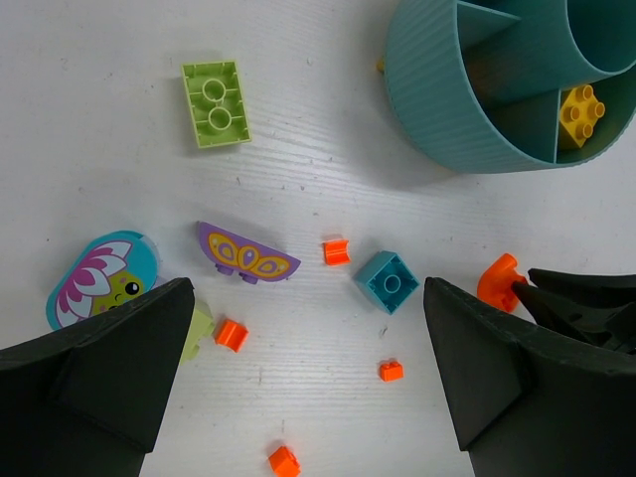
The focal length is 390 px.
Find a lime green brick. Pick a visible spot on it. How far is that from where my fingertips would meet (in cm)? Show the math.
Where the fingertips would meet: at (305, 286), depth ~ 14.9 cm
Lime green brick: at (213, 84), depth ~ 22.6 cm
Forward = object depth - fingertip depth = 22.6 - 14.9 = 7.7 cm
Right of the fingertips ~ -5.7 cm
Down from the fingertips ~ -10.9 cm
Total distance = sqrt(forward**2 + right**2 + down**2) = sqrt(7.7**2 + (-5.7)**2 + (-10.9)**2) = 14.5 cm
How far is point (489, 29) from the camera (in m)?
0.213
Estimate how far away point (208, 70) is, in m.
0.223
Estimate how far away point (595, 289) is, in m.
0.257
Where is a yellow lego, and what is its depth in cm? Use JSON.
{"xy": [581, 109], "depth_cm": 24.3}
